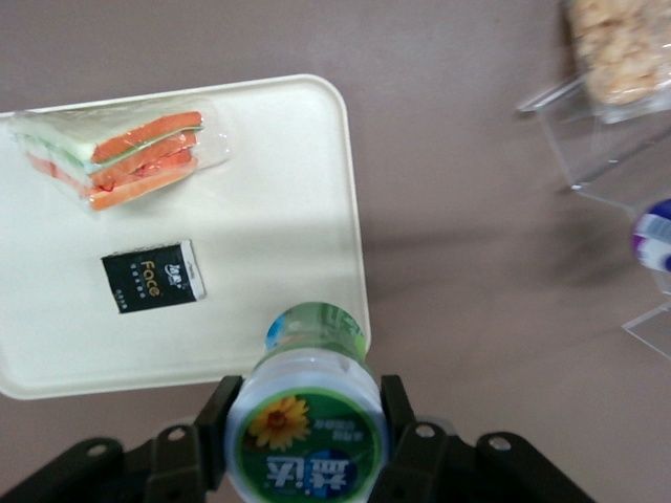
What is the distance between the camera and the point at (76, 29), in inches? Round it. Spell it out.
=> thirteen inches
Could you estimate how far the cream tray seen at (284, 241) is from the camera, in inches? Round it. Spell it out.
=> fifteen inches
I'd like to know the distance between the point at (391, 233) and the green gum seen at (305, 416). [inches] Round it. Spell it out.
=> ten inches
Is the distance from the camera to the green gum seen at (305, 416) greater than the distance to the point at (391, 233)? True or false?
=> false
between the point at (383, 480) and the point at (260, 117) which is further from camera
=> the point at (260, 117)
Find the real distance, not the image one, between the point at (108, 308) and the cream tray seen at (284, 241). [inches] Round it. Spell it out.
=> seven inches
Quick one: depth of the point at (108, 308), in inches? Round it. Spell it out.
=> fifteen inches
what's the real distance the point at (76, 29) to the point at (556, 65)
[inches] Round it. Spell it out.
=> sixteen inches
